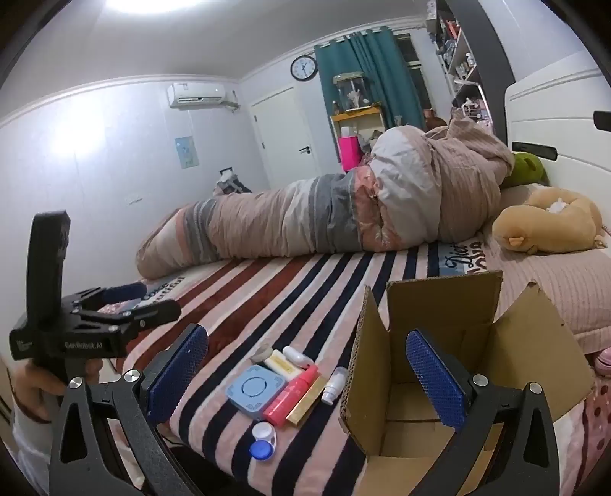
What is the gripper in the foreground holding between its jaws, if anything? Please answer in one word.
Nothing

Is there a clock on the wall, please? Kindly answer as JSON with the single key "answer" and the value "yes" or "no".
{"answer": "yes"}

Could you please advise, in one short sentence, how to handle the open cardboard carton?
Grip it gently by a side wall rather than by a loose flap, so it doesn't bend or tip.

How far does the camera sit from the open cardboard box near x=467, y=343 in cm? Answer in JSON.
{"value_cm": 22}

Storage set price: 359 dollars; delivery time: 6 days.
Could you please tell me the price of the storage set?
359 dollars

